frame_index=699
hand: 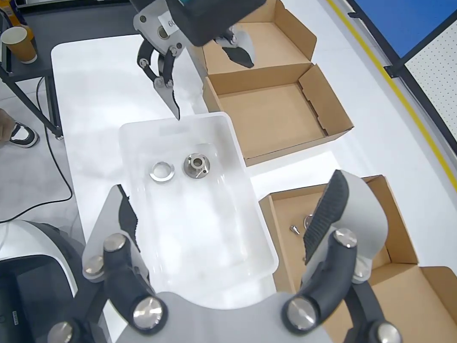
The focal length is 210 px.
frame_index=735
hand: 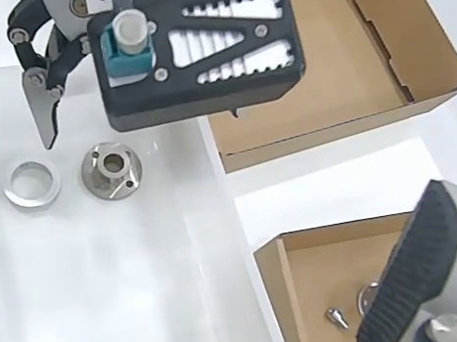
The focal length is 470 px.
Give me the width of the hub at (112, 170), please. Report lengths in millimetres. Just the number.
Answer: 53
